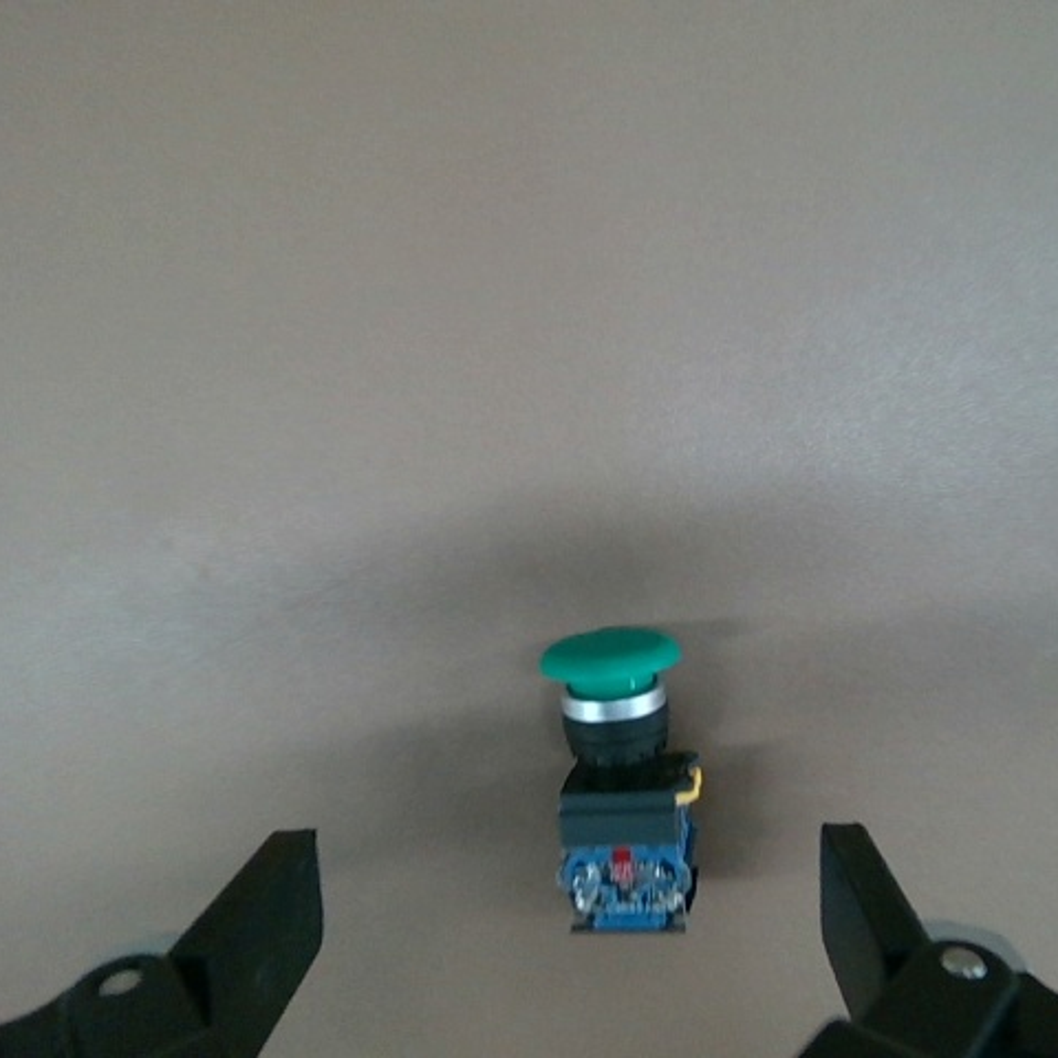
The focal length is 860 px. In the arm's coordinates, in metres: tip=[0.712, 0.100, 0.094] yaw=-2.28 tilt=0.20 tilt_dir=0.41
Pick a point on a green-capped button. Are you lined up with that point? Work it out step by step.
Green-capped button: at (609, 662)
Where the gripper would land: (632, 739)
Gap right in the image ~ -0.006 m
Gap up in the image ~ 0.022 m
Image right, in the arm's axes = (cos(yaw), sin(yaw)) = (cos(-2.28), sin(-2.28)) = (-0.651, -0.759)
Image up, in the arm's axes = (-sin(yaw), cos(yaw)) = (0.759, -0.651)
Move = gap right * image right + gap up * image up = -0.006 * (-0.651, -0.759) + 0.022 * (0.759, -0.651) = (0.021, -0.010) m
New position = tip + move = (0.712, 0.100) + (0.021, -0.010) = (0.733, 0.090) m
Distance to move = sqrt(0.021**2 + (-0.010)**2) = 0.023 m
Lined up (within 0.02 m)? 0.023 >= 0.02, so no
